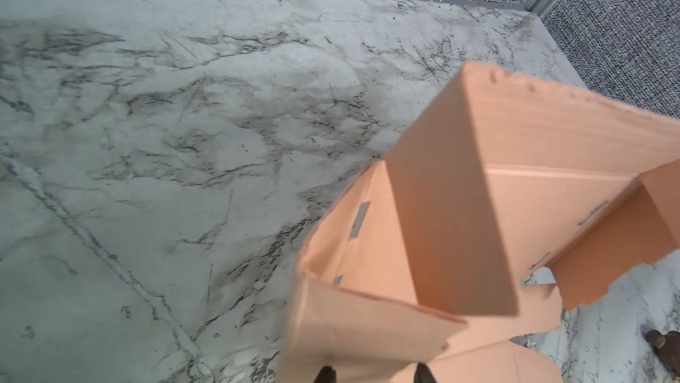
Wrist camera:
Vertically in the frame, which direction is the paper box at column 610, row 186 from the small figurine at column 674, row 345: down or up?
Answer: up
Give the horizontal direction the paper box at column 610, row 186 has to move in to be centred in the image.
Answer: left
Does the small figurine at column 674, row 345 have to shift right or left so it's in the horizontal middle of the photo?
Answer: left
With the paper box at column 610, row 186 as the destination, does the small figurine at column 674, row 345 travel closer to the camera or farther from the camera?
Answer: closer
